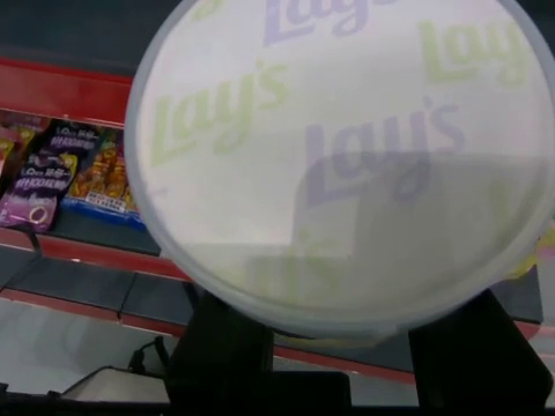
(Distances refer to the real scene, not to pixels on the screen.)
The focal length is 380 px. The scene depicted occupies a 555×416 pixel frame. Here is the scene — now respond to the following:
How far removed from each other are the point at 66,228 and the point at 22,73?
1.546 ft

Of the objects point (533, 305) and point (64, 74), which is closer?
point (64, 74)

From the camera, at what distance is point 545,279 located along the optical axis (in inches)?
44.34

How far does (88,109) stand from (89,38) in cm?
5.6

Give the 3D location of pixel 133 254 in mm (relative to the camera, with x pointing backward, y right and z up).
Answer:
(-679, -250, -82)

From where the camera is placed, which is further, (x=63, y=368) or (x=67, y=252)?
(x=63, y=368)

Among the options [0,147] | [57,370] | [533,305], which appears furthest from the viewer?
[57,370]

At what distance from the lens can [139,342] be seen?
3.628 feet

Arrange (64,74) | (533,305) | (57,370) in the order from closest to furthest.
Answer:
(64,74) < (533,305) < (57,370)

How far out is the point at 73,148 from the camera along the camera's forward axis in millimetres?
769

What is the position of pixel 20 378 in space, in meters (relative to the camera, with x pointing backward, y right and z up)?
(-1.085, -0.702, -0.467)

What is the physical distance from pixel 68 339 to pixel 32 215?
57.0 cm

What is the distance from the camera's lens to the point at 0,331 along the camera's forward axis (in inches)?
44.59

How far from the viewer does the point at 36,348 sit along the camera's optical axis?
111.2cm

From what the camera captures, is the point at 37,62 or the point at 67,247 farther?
the point at 67,247

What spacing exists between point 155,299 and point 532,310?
0.881 meters

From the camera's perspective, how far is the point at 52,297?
3.529 feet

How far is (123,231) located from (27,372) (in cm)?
70.7

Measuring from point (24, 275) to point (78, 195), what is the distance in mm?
567

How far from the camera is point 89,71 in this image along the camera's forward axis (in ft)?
0.940

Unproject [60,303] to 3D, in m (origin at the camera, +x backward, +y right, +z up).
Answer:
(-1.093, -0.600, -0.265)

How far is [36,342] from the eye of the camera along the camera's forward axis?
111.8cm

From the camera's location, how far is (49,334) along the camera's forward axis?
112.4 centimetres
